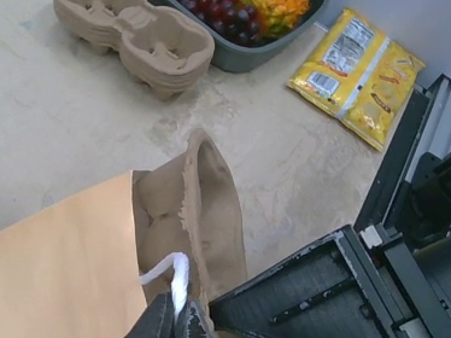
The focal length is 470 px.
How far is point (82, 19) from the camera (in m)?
0.579
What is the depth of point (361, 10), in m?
0.802
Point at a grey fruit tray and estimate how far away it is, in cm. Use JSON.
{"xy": [235, 58], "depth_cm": 65.4}
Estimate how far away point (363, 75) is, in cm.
73.2
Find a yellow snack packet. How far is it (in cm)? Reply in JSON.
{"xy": [358, 76], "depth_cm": 72.7}
